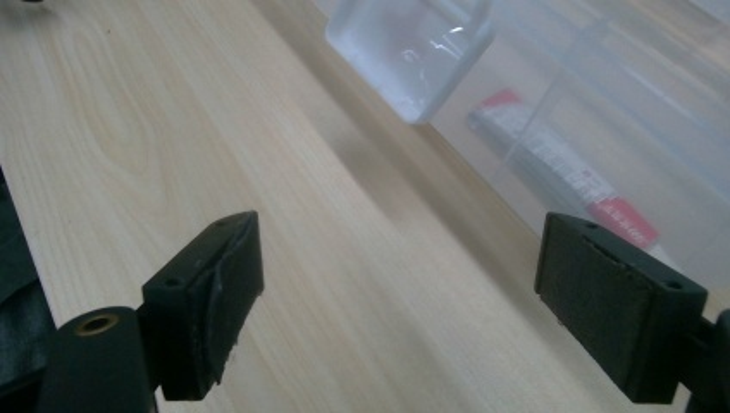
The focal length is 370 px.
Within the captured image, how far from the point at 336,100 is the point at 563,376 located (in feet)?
0.607

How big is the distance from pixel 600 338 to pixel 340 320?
114mm

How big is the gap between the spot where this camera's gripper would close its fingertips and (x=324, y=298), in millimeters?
77

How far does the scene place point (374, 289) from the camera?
17.8 centimetres

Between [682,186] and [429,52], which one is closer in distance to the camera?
[429,52]

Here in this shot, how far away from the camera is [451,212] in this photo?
195 mm

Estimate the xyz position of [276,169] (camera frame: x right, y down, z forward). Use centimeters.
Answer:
(-4.8, -2.1, 20.6)

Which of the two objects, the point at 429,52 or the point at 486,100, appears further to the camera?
the point at 486,100

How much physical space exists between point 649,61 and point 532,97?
3.37 inches

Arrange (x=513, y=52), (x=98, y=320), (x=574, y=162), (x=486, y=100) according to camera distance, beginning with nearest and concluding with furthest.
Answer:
1. (x=98, y=320)
2. (x=574, y=162)
3. (x=486, y=100)
4. (x=513, y=52)

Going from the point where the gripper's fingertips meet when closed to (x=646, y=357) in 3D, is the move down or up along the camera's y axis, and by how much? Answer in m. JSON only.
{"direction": "down", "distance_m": 0.019}

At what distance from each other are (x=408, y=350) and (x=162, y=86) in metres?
0.212

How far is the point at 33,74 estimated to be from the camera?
23.5cm

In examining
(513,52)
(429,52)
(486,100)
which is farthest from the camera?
(513,52)

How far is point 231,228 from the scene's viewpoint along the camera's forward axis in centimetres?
8.8

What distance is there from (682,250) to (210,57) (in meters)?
0.292

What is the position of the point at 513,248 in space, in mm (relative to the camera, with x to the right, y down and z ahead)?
(76, 21, 187)

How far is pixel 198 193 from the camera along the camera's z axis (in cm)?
19.9

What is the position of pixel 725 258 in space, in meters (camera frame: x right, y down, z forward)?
(0.180, 0.026, 0.185)

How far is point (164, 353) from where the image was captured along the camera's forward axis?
2.62 inches

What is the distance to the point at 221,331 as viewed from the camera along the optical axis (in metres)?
0.075

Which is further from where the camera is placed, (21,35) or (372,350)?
(21,35)

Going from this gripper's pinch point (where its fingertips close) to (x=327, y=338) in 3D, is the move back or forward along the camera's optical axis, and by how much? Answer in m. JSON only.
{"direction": "forward", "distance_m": 0.056}

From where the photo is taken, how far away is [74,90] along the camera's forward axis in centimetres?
23.2

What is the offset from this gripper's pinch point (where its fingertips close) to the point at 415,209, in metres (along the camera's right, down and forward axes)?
(0.018, -0.007, 0.084)

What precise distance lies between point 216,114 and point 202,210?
0.064 meters

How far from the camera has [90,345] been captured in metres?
0.058
